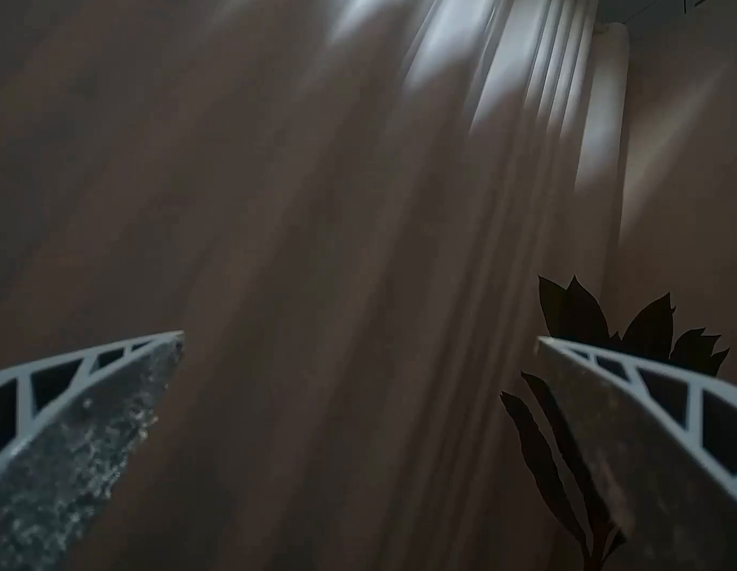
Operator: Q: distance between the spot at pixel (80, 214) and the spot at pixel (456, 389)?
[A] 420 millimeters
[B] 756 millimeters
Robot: B
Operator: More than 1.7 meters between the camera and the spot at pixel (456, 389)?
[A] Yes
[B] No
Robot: B
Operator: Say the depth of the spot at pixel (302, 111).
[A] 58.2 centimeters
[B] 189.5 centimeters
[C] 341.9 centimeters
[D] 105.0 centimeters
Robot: D
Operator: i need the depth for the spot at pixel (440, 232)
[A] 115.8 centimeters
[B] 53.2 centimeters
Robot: A
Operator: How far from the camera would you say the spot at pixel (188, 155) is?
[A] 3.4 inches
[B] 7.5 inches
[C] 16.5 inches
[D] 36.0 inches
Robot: D
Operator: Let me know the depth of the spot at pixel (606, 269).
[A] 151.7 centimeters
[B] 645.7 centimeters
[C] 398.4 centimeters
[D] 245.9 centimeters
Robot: A
